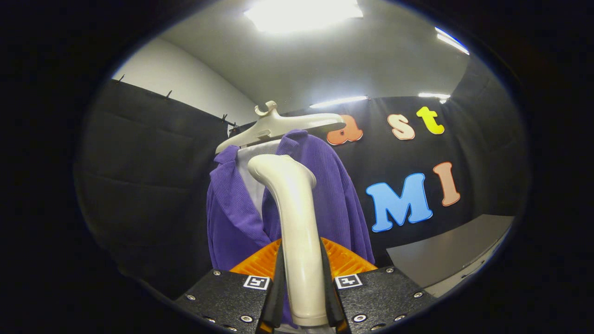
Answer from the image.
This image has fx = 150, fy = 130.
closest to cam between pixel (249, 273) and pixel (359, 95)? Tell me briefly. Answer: Should be pixel (249, 273).
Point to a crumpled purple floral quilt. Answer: I don't see the crumpled purple floral quilt anywhere in the frame.
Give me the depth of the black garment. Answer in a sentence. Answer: I'd need a view that shows the black garment, and this one doesn't.
